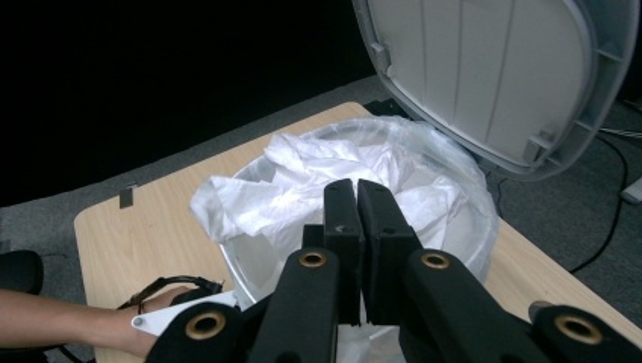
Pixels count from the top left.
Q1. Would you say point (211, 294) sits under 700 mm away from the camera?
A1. Yes.

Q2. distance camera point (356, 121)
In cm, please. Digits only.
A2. 33.0

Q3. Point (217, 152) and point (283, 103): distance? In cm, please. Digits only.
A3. 38.6

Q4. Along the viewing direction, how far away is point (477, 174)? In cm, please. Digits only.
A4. 27.0

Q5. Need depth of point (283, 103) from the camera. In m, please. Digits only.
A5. 1.567

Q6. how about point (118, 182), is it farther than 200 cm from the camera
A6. No.

